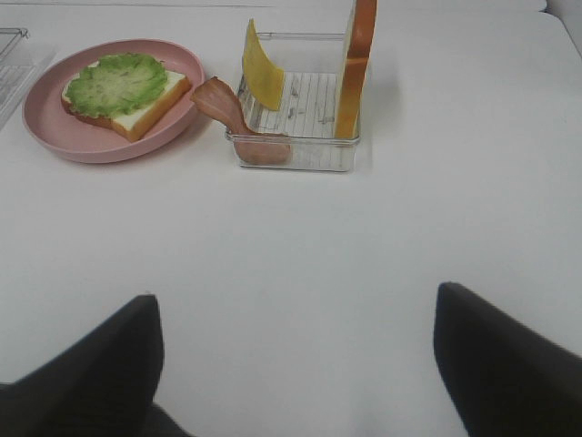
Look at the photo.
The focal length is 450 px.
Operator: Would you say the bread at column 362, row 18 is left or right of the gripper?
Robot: From what I can see, right.
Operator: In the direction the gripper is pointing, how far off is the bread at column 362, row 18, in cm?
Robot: Roughly 32.9 centimeters ahead of the tips.
